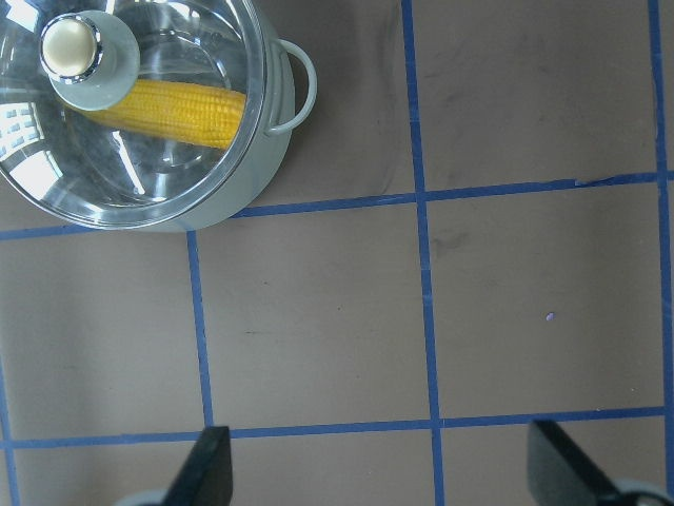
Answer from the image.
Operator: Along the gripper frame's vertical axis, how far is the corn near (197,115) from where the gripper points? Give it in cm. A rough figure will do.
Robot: Move 15 cm up.
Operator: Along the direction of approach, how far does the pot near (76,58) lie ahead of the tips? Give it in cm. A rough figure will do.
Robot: The pot near (76,58): 17 cm.
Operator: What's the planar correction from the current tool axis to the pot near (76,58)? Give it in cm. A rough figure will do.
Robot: The gripper should go 18 cm to the left and 17 cm up.
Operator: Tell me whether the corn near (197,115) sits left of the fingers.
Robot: yep
